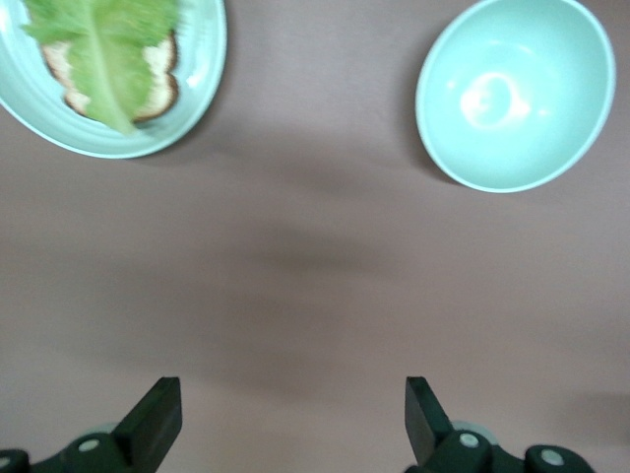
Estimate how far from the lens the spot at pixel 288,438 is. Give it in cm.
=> 44.6
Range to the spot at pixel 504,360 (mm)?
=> 404
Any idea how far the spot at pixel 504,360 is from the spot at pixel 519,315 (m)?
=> 0.055
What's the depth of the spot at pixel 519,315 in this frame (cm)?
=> 38.5
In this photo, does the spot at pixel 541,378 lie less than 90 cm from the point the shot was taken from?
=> Yes
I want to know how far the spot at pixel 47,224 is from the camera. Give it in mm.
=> 360
